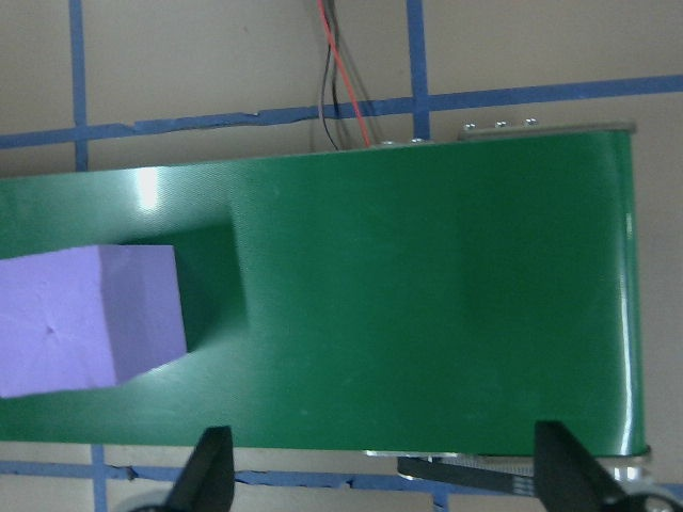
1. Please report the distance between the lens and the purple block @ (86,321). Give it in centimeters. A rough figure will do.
Close to 22 centimeters.
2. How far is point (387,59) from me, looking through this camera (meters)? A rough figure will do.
0.31 meters from the camera.
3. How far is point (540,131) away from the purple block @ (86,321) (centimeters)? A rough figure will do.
It comes to 27 centimeters.
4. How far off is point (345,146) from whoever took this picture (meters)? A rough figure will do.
That's 0.32 meters.
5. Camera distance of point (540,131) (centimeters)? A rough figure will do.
I'd estimate 30 centimeters.
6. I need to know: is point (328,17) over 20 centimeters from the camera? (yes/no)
yes
